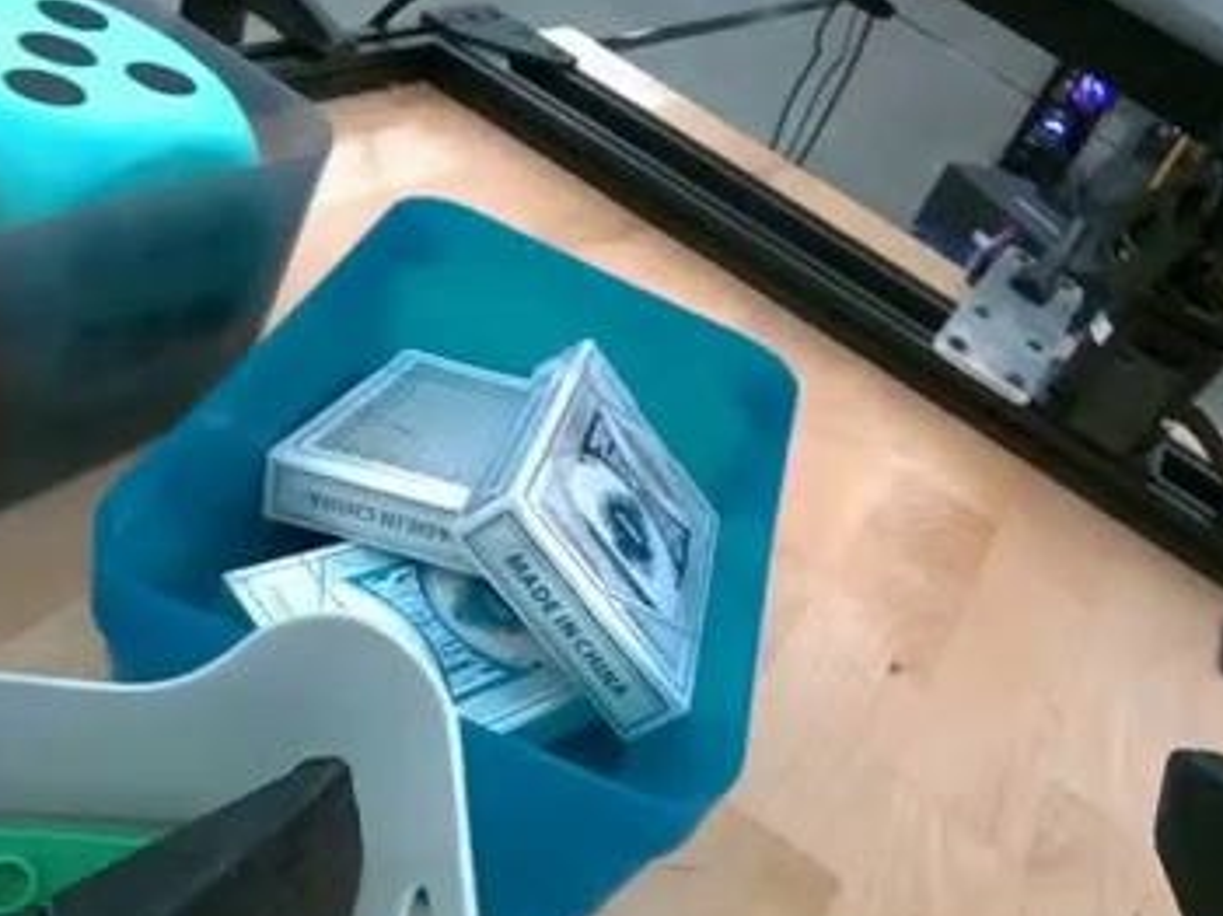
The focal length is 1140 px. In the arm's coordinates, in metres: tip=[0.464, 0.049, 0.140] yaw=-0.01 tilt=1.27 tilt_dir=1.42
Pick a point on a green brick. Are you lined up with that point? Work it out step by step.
Green brick: at (22, 858)
Going straight down, the gripper lands: below the image
Offset right in the image ≈ -0.077 m
Offset up in the image ≈ 0.041 m
Image right, in the arm's axes = (cos(yaw), sin(yaw)) = (cos(-0.01), sin(-0.01)) = (1.000, -0.010)
Image up, in the arm's axes = (-sin(yaw), cos(yaw)) = (0.010, 1.000)
Move = offset right × image right + offset up × image up = -0.077 × (1.000, -0.010) + 0.041 × (0.010, 1.000) = (-0.077, 0.042) m
Goal = tip + move = (0.464, 0.049) + (-0.077, 0.042) = (0.387, 0.091) m
Length of the move = √((-0.077)² + 0.042²) = 0.088 m
Lined up (within 0.02 m)? 0.088 ≥ 0.02, so no
